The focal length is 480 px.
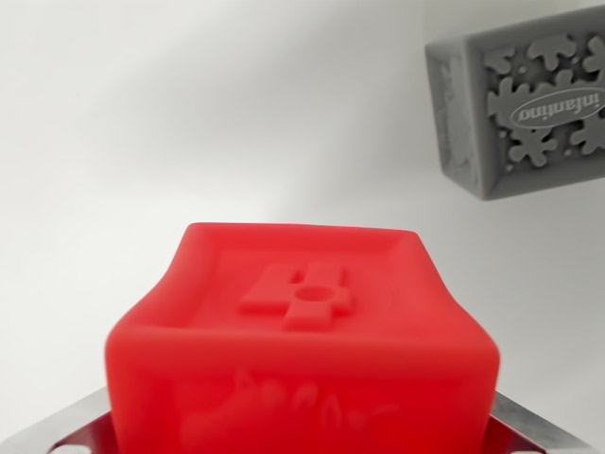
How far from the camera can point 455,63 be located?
6.33 inches

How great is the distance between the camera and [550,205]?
21.7 centimetres

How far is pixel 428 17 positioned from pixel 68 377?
0.237 m

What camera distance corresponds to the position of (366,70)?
20.0 centimetres

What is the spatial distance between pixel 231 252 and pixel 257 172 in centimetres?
11.8

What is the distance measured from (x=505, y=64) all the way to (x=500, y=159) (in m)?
0.030

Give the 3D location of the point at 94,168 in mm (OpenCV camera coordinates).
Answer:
(-94, -26, 211)

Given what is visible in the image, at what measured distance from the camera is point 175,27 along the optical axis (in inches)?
7.66

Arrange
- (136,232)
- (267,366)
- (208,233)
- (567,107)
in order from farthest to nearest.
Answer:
(136,232) → (567,107) → (208,233) → (267,366)

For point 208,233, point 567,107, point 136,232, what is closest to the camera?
point 208,233

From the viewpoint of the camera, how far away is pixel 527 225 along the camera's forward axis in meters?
0.220

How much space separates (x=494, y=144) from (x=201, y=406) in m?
0.128

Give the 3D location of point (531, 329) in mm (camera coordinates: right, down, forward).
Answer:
(108, 49, 235)

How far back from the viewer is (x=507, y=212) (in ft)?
0.714

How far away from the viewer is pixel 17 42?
0.641 feet

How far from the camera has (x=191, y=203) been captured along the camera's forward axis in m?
0.216

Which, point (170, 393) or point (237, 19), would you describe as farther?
point (237, 19)

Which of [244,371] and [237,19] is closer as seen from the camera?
[244,371]

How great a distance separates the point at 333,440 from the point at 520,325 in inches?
7.50

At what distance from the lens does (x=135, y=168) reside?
21.1cm

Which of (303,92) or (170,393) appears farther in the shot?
(303,92)

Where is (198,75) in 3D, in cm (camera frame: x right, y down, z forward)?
(-4.6, -6.4, 20.0)

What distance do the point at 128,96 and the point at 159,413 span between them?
0.163m
